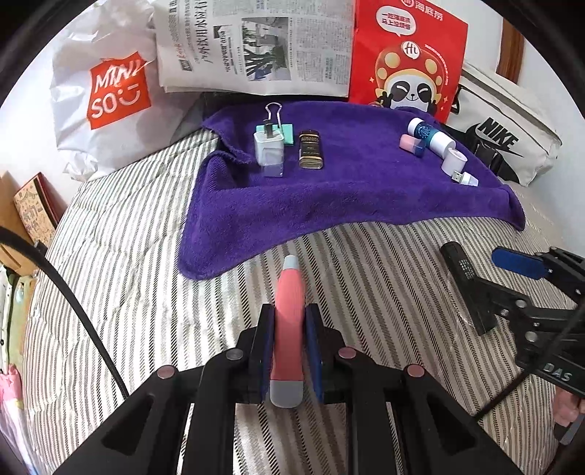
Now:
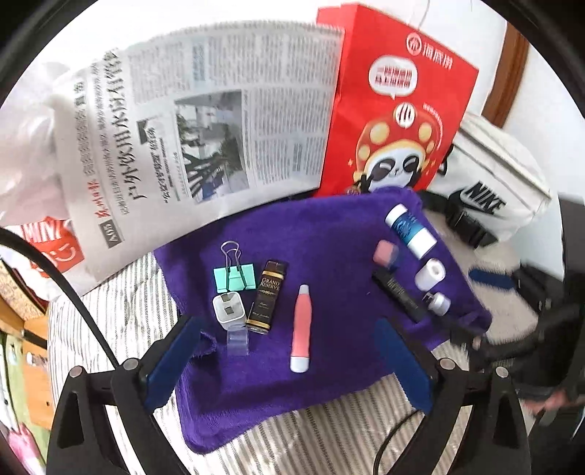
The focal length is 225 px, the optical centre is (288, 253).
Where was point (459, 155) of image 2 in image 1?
[467, 94]
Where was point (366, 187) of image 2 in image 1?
[388, 104]
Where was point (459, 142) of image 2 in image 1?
[464, 83]
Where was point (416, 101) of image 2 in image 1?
[418, 40]
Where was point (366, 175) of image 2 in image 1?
[387, 93]
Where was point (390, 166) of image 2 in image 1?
[406, 89]
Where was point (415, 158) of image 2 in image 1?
[427, 88]
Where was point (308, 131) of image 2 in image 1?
[336, 50]
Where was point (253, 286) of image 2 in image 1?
[291, 142]
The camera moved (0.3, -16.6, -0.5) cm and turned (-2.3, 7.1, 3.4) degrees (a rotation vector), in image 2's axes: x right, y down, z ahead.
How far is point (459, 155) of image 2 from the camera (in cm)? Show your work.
Same point in image 1: (467, 94)
Lens distortion: too large to triangulate
Estimated depth ≈ 27.0 cm
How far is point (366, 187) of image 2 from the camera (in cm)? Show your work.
Same point in image 1: (388, 104)
Lens distortion: too large to triangulate
Estimated depth ≈ 28.9 cm
